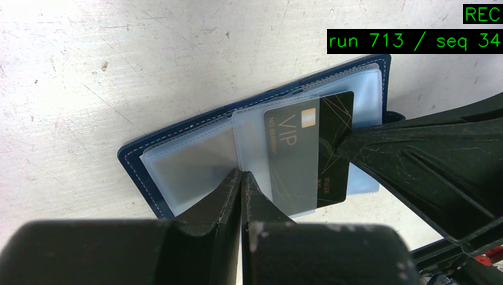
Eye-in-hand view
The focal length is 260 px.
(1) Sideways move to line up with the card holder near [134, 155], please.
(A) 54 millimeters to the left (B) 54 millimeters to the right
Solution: (A)
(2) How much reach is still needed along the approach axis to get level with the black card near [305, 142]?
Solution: 17 millimeters
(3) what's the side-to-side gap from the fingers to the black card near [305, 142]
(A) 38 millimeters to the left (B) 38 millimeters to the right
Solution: (B)
